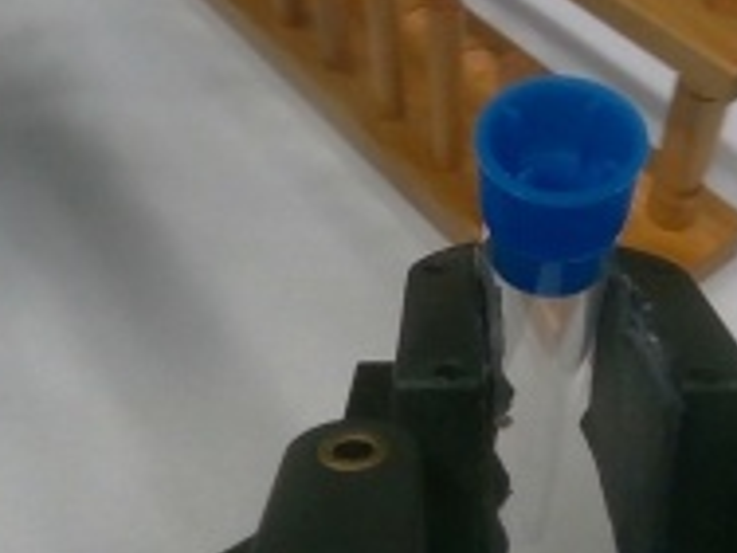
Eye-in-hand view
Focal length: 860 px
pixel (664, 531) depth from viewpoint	8 centimetres
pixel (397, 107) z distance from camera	27 centimetres
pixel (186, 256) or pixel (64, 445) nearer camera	pixel (64, 445)
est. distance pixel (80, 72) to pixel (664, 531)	30 centimetres
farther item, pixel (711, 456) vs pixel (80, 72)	pixel (80, 72)
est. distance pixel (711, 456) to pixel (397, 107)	21 centimetres
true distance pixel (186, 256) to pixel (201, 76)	9 centimetres
